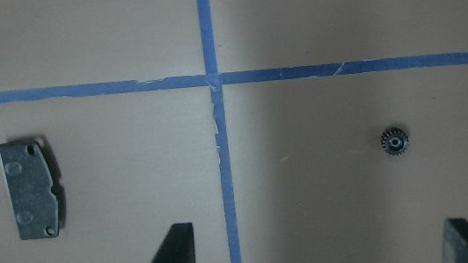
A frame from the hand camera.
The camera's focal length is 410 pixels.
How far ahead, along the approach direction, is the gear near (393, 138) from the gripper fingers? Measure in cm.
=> 17.7 centimeters.
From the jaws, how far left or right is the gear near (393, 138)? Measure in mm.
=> 77 millimeters right.
